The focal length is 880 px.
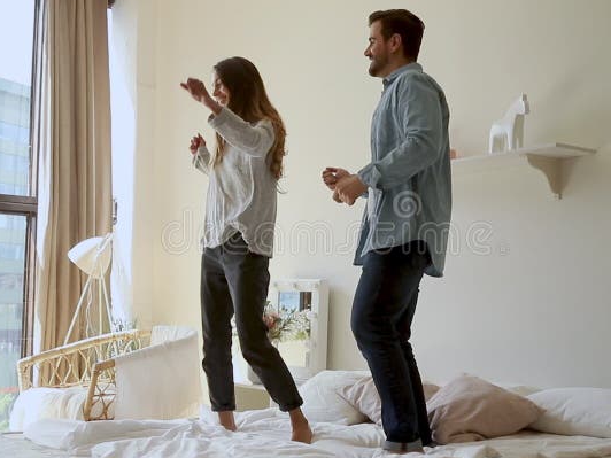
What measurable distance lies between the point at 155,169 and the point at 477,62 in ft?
8.08

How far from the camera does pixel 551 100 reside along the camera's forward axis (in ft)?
10.3

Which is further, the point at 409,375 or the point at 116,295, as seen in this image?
the point at 116,295

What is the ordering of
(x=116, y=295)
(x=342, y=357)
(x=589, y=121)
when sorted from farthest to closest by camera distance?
1. (x=116, y=295)
2. (x=342, y=357)
3. (x=589, y=121)

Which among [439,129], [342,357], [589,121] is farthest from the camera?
[342,357]

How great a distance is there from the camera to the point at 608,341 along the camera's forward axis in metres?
2.91

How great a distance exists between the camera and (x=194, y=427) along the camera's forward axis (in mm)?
2492

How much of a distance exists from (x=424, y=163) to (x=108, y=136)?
3450mm

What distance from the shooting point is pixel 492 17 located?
3.39 m

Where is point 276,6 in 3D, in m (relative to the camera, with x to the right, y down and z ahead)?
(-0.15, -1.16, 4.55)

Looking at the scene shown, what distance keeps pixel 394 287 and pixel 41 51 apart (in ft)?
12.3

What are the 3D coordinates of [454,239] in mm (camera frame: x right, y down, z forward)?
(599, 42, 3511)

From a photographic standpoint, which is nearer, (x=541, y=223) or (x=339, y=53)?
(x=541, y=223)

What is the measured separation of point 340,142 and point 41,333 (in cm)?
211

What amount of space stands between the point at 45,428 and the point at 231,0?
3.03 m

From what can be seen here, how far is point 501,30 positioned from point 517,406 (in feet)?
4.90

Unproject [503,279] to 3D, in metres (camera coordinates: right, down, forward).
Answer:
(0.75, 0.19, 3.29)

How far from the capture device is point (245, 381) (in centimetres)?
409

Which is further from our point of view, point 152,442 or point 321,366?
point 321,366

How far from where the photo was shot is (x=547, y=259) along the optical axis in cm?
313

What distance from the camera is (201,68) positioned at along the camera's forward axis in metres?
5.06

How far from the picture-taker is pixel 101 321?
16.8 feet

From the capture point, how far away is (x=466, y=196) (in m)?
3.49
